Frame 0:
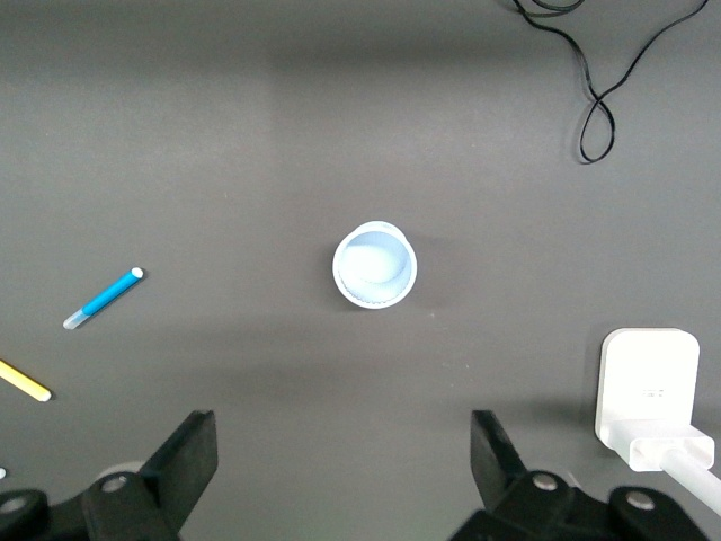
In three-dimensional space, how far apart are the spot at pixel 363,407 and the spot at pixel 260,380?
Around 0.147 metres.
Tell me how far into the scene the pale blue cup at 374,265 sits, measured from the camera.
Around 0.564 metres.
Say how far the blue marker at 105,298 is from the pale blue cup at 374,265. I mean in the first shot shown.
Around 0.363 metres.
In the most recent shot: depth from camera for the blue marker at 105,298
Around 0.579 metres.
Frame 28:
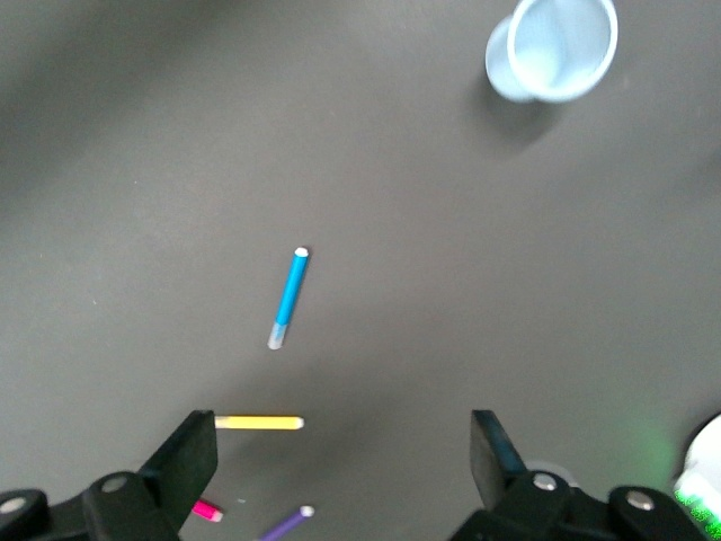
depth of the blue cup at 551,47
Around 0.438 metres.
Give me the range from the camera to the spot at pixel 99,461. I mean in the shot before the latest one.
Around 0.634 metres.
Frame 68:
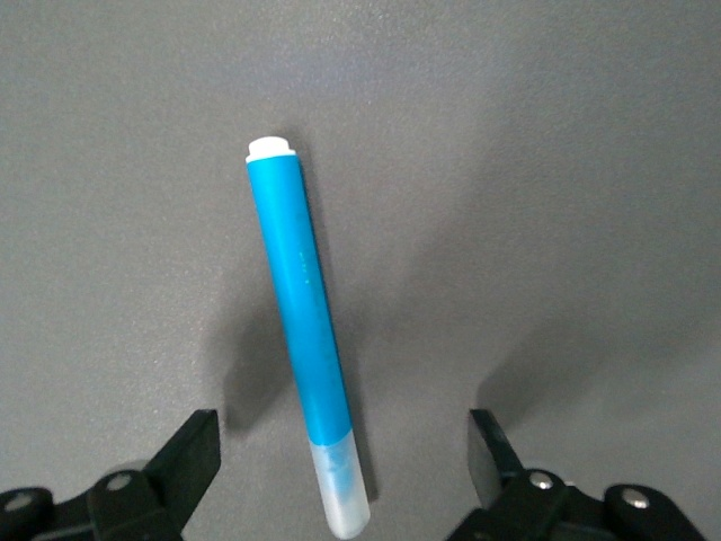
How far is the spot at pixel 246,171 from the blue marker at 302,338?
Around 0.056 metres.
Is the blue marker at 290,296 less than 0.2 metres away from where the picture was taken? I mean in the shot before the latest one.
No.
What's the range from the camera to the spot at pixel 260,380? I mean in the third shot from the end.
Around 0.604 metres.
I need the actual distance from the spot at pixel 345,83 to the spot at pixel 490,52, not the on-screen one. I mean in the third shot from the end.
Around 0.179 metres.
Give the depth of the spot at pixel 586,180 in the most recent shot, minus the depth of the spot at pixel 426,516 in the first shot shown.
-0.498 metres.
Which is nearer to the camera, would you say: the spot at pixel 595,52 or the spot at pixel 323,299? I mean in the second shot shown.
The spot at pixel 595,52.
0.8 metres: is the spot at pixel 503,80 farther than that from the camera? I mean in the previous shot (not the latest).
No.
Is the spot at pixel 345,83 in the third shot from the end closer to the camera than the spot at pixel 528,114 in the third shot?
No.
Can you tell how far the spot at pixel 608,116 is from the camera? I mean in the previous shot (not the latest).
Around 0.464 metres.
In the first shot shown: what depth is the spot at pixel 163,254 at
Around 0.577 metres.
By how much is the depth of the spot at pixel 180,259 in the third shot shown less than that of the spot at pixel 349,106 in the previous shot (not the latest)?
0.324 metres.
